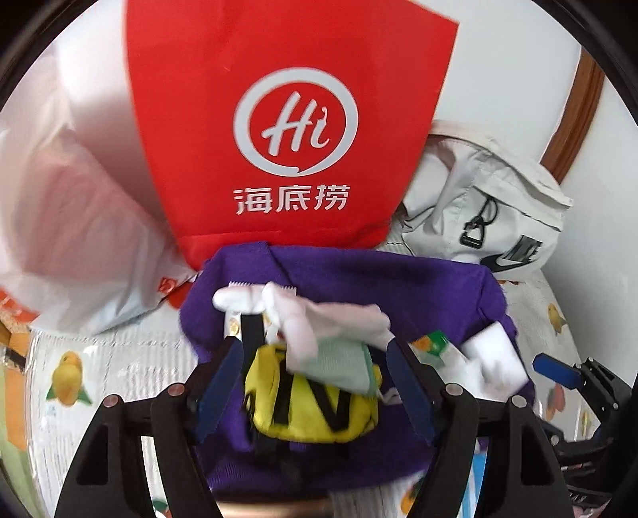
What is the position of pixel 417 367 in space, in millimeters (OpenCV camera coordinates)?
(39, 35, 84)

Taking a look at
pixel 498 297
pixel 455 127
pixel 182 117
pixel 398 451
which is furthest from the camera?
pixel 498 297

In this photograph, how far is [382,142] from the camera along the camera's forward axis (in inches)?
6.49

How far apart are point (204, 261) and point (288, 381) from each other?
149 millimetres

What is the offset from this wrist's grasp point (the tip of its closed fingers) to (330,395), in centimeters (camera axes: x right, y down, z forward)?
(1.2, 5.7, 4.3)

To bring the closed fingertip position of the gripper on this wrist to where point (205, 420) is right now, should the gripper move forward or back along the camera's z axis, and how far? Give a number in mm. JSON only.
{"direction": "back", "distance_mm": 65}

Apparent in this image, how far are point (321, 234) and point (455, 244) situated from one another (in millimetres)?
155

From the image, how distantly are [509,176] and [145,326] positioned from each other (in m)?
0.413

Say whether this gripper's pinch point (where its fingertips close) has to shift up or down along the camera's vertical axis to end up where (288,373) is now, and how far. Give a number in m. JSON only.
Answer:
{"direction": "down", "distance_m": 0.037}

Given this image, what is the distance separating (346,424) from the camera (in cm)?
15.8

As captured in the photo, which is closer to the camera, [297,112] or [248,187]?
[297,112]

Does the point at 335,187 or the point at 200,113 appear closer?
the point at 200,113

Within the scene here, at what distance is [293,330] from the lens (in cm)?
15.5

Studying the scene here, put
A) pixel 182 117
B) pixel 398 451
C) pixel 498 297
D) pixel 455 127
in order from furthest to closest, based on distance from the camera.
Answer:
1. pixel 498 297
2. pixel 455 127
3. pixel 398 451
4. pixel 182 117

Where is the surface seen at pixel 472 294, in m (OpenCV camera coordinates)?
(0.195, 0.022, 0.259)

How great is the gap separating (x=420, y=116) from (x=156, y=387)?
0.320 meters

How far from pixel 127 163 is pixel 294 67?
187 mm

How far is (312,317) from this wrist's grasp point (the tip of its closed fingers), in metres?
0.039

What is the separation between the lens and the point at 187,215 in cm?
18.7

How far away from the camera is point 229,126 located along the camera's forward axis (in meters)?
0.131

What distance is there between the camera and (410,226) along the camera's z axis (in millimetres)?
293

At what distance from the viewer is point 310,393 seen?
0.172 meters

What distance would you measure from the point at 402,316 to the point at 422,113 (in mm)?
197

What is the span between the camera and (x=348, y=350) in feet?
0.585

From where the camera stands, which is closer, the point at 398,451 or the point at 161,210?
the point at 398,451

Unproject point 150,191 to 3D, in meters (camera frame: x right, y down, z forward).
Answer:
(-0.157, -0.082, 0.185)

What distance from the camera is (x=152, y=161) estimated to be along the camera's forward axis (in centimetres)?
13.6
